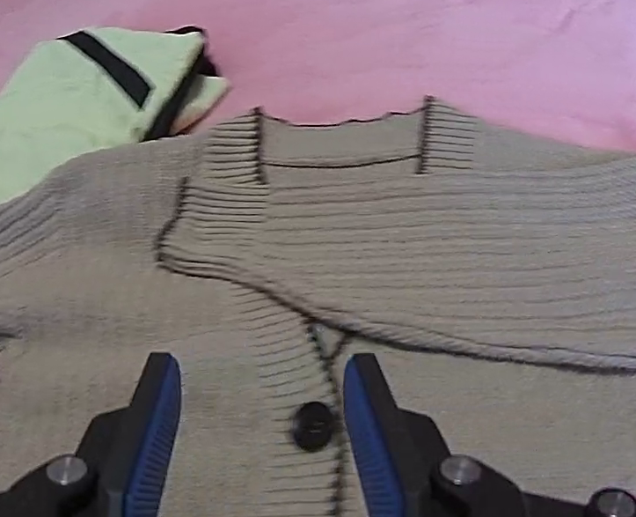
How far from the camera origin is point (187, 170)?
1.462 feet

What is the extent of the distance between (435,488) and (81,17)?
3.289 feet

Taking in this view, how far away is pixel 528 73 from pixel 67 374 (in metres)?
0.492

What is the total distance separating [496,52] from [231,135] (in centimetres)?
29.4

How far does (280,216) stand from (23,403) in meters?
0.243

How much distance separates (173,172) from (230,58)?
24.4 centimetres

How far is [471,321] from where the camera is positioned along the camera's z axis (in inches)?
13.24

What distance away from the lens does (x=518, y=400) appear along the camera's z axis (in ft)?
0.986

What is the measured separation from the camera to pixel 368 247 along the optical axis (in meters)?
0.390

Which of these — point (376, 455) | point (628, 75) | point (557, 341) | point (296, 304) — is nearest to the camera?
point (376, 455)

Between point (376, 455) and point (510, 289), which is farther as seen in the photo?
point (510, 289)

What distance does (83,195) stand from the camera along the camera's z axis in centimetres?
43.5

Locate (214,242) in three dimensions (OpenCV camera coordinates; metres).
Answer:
(-0.079, -0.012, 0.411)

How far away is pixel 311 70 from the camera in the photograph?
561 millimetres

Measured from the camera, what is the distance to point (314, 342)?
1.138 ft

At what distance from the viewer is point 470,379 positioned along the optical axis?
0.316 meters

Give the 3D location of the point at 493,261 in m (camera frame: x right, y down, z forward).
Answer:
(0.120, 0.003, 0.361)

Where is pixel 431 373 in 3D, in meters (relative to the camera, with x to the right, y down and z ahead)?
(0.070, 0.070, 0.323)

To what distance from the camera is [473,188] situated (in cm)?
40.0

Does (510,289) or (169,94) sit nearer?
(510,289)

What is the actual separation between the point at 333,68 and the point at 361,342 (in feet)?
1.078

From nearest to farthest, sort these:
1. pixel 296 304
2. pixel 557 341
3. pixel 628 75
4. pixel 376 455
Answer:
pixel 376 455, pixel 557 341, pixel 296 304, pixel 628 75

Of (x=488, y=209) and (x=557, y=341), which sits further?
(x=488, y=209)
